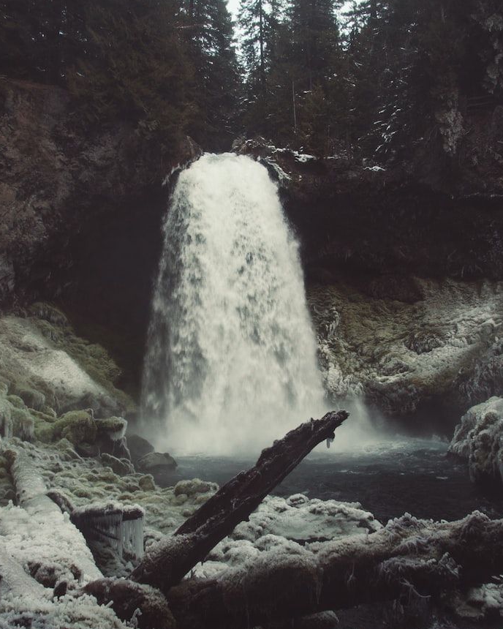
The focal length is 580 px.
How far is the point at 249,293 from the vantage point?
21.5m

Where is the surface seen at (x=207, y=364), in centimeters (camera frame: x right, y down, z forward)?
(-158, 179, 2069)

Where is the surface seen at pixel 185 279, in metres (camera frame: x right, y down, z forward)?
(-2.44, -1.27, 21.37)

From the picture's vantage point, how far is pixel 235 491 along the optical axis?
451 cm

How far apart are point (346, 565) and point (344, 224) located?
2033 cm

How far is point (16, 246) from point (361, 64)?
17.0 m

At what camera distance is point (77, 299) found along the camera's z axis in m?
22.2

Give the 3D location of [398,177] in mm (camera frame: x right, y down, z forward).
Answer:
(5600, -5235, 22359)

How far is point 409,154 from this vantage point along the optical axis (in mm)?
22552

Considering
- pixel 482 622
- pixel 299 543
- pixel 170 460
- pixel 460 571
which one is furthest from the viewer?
pixel 170 460

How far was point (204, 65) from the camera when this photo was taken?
1186 inches

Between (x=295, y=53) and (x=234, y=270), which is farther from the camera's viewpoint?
(x=295, y=53)

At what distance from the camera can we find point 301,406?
70.0 ft

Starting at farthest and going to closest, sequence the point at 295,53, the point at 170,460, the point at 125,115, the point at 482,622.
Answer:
the point at 295,53 → the point at 125,115 → the point at 170,460 → the point at 482,622

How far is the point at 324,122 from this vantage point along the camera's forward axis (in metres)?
24.1

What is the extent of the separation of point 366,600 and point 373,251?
67.2ft

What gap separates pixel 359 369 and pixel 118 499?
1290 centimetres

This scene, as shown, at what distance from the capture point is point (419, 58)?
72.1 ft

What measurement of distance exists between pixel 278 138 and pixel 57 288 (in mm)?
11418

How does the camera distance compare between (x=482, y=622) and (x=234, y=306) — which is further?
(x=234, y=306)

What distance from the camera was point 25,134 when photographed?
63.8 feet

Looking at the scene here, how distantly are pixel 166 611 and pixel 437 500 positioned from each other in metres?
9.01
